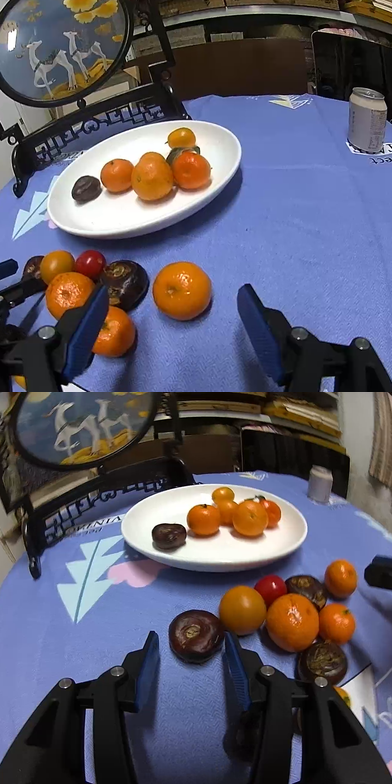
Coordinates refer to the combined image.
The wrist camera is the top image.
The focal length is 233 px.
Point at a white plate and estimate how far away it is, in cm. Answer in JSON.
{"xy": [225, 144], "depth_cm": 27.8}
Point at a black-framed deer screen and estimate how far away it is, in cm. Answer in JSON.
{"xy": [63, 44], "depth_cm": 30.1}
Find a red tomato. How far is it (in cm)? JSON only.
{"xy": [90, 262], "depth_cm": 19.1}
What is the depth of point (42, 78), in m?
0.335
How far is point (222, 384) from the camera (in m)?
0.120
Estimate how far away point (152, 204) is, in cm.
25.5
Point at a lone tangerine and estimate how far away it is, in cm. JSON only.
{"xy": [182, 290], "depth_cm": 14.3}
